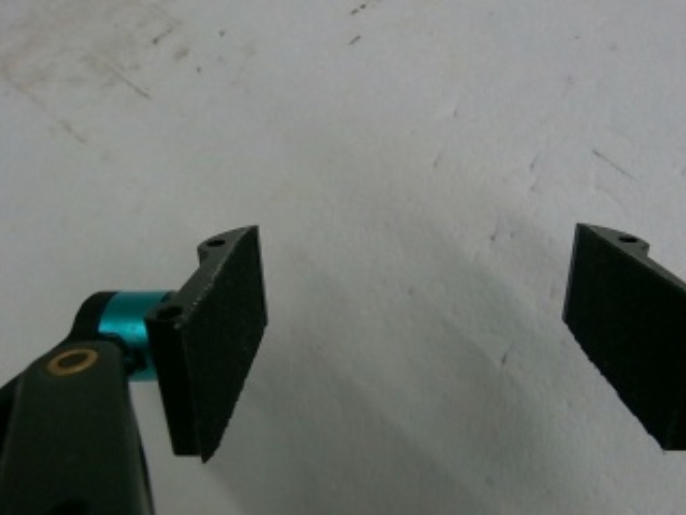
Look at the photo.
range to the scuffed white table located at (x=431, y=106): 0.144 m
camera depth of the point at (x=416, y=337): 0.119 m
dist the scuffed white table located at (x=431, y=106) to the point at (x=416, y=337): 0.073 m
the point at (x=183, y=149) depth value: 0.142 m
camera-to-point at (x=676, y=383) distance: 0.067 m
